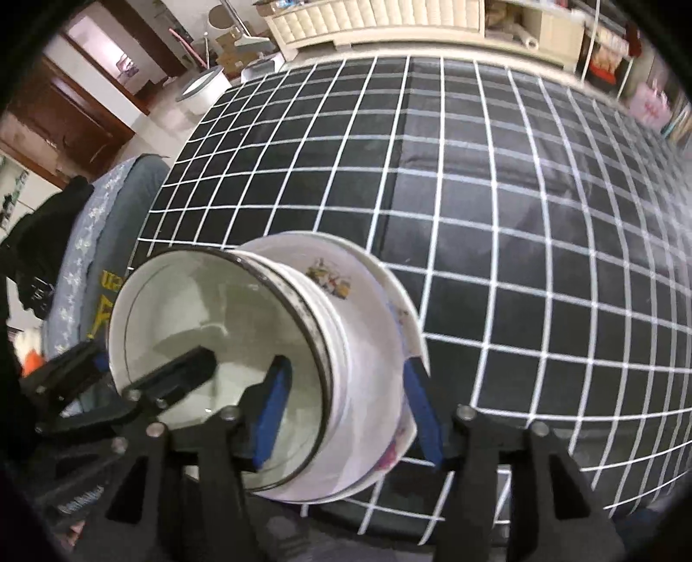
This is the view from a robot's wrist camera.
> Would the surface at 142,175 be more than 46 in from the camera in this shot? Write 1 for yes and 0 for no.
0
> Depth of the surface at 428,174 minus depth of the surface at 432,336? I need it in inches. Answer in a sentence.
The depth of the surface at 428,174 exceeds that of the surface at 432,336 by 1.2 in.
> am i right that the surface at 459,108 is further from camera than the surface at 247,458
Write 1 for yes and 0 for no.
1
> Please identify which of the surface at 289,107 and the surface at 493,259 is nearest the camera. Answer in a sentence.
Measured from the camera, the closer of the surface at 289,107 and the surface at 493,259 is the surface at 493,259.
> Measure how far the surface at 289,107 and the surface at 493,259 are from each other. I need it in inches. Answer in a sentence.
The actual distance between the surface at 289,107 and the surface at 493,259 is close to 11.9 in.
> Can you estimate how far the surface at 247,458 is from the surface at 428,174? I need it in inches. Answer in a sentence.
Measured point to point, the surface at 428,174 and the surface at 247,458 are 8.9 in apart.
